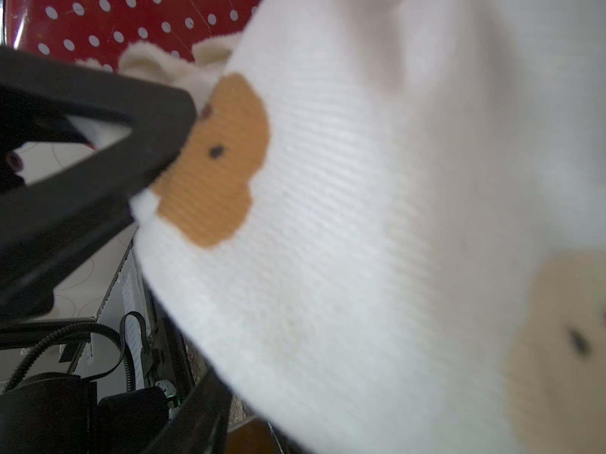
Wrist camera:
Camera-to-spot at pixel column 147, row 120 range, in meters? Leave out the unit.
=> 0.059
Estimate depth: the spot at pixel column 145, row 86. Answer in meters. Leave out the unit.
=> 0.061
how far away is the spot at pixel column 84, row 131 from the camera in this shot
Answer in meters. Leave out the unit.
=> 0.065
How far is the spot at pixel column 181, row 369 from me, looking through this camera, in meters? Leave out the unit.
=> 0.266
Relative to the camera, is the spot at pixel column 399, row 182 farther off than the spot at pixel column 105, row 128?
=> No.
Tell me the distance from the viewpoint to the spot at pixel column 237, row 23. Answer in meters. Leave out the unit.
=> 0.197
